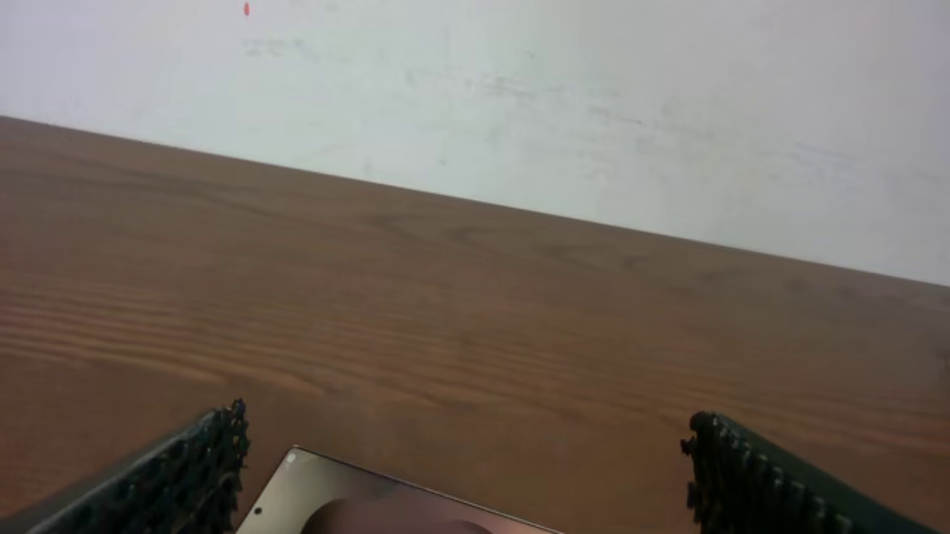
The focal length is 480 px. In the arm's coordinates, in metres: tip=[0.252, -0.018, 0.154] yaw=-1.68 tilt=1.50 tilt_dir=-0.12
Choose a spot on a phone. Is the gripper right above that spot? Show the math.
Phone: pixel (324, 497)
Spot straight below the gripper: below the picture
Offset right in the picture ~ -0.043 m
Offset up in the picture ~ 0.084 m
Picture right, in the arm's axes = (cos(yaw), sin(yaw)) = (cos(-1.68), sin(-1.68)) = (-0.109, -0.994)
Picture up, in the arm's axes = (-sin(yaw), cos(yaw)) = (0.994, -0.109)
Move = offset right * picture right + offset up * picture up = -0.043 * (-0.109, -0.994) + 0.084 * (0.994, -0.109) = (0.088, 0.034) m
New position = tip + move = (0.252, -0.018) + (0.088, 0.034) = (0.340, 0.016) m
Length of the move = sqrt(0.088**2 + 0.034**2) = 0.094 m
Lined up (within 0.02 m)? 0.094 >= 0.02, so no
